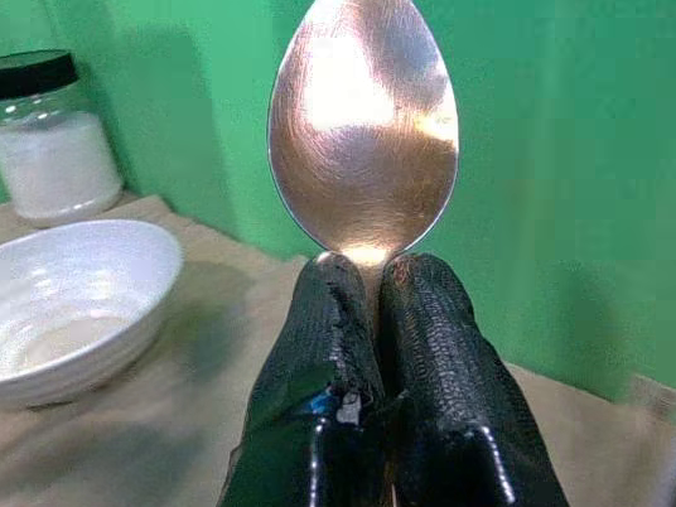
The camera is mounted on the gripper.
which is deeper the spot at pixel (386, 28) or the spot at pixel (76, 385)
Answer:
The spot at pixel (76, 385).
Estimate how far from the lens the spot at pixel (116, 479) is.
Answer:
~10.0 in.
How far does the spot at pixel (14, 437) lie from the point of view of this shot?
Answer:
~11.2 in.
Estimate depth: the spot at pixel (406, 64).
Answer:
~4.4 in.
